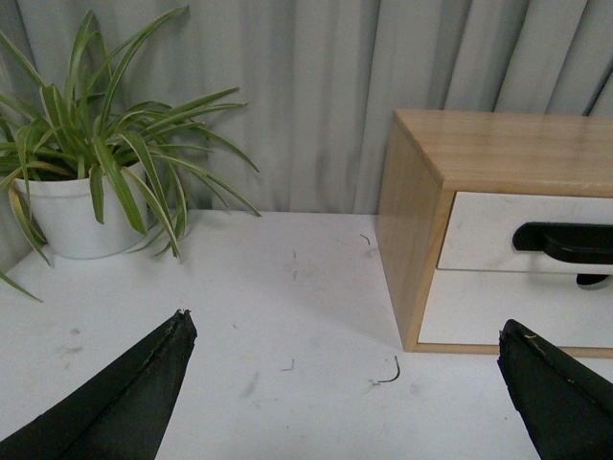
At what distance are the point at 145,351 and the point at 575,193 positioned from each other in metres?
0.364

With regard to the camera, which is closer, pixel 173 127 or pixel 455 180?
pixel 455 180

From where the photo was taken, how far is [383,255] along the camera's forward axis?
1.894 feet

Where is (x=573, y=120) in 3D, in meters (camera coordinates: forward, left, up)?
(0.535, -0.377, 0.163)

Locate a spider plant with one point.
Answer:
(97,163)

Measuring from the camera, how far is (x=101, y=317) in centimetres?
46.6

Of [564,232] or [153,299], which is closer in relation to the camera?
[564,232]

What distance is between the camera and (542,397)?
0.083m

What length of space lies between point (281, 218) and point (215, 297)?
235 mm

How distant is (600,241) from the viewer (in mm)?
331

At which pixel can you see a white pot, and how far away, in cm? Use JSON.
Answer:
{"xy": [80, 220], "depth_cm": 51.9}

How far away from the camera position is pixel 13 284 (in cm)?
49.2

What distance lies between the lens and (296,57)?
1.854ft

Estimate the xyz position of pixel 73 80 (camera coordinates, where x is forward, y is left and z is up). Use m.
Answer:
(0.525, 0.324, 0.214)

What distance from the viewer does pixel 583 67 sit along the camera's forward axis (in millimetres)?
541

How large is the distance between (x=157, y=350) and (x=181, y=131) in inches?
23.56

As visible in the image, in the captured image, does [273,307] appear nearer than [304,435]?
No

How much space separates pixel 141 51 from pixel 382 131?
38.9 centimetres

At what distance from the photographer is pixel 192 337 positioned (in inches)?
4.28
